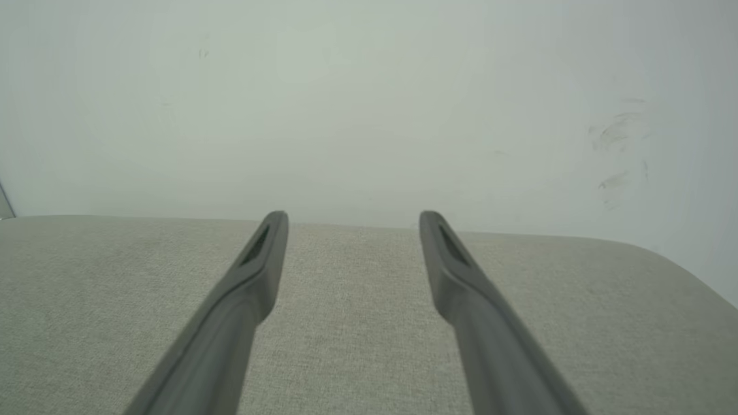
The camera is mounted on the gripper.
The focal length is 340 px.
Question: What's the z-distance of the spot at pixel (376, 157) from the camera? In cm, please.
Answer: 64.3

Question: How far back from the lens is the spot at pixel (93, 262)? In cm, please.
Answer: 38.4

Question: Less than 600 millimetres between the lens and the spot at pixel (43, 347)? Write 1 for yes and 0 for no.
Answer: 1

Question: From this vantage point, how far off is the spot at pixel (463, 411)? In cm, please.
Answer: 23.4

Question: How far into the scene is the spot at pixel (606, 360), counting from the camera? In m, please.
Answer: 0.274

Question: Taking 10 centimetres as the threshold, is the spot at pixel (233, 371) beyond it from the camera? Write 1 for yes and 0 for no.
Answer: 0

